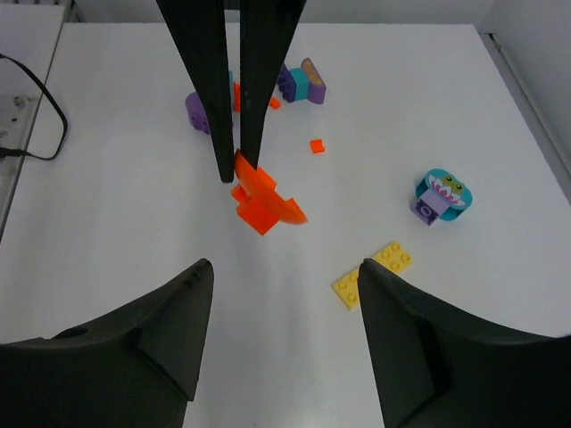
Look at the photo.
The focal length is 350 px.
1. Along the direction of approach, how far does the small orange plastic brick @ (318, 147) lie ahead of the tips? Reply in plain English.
Roughly 29.6cm ahead of the tips.
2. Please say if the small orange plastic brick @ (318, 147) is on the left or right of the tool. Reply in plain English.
Hmm, right.
